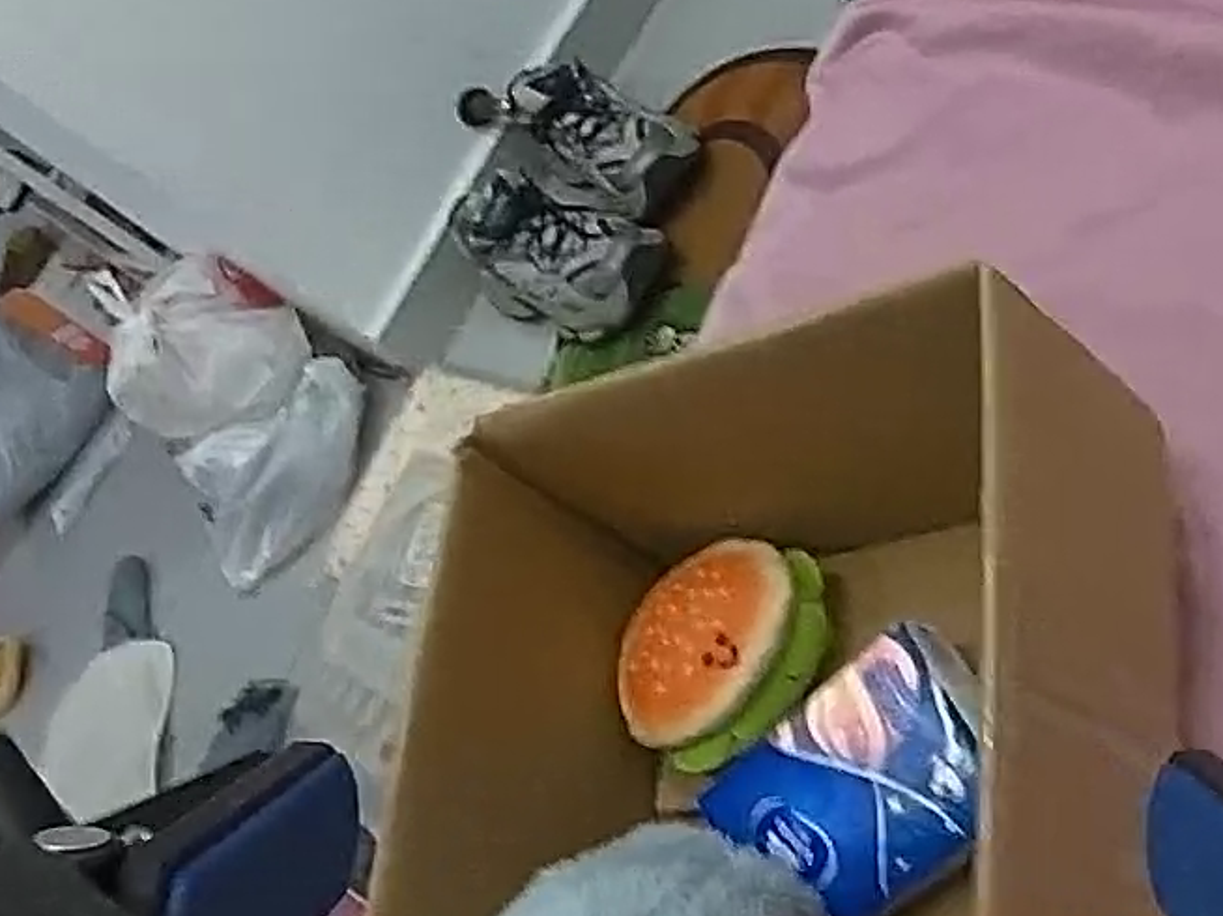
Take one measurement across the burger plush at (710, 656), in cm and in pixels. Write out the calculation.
True size: about 6.1 cm
Edge pixels: (626, 721), (821, 572)
Apparent size = sqrt((821 - 626)^2 + (721 - 572)^2) = 245 px
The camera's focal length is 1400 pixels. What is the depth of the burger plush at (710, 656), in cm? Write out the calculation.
Depth = focal length * true size / apparent size = 1400 * 6.1 / 245 = 34.9 cm
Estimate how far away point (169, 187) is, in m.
1.213
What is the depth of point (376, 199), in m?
1.356
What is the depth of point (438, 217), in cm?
138.9
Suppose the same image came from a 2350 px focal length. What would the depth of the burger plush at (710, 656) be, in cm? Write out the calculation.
Depth = focal length * true size / apparent size = 2350 * 6.1 / 245 = 58.5 cm
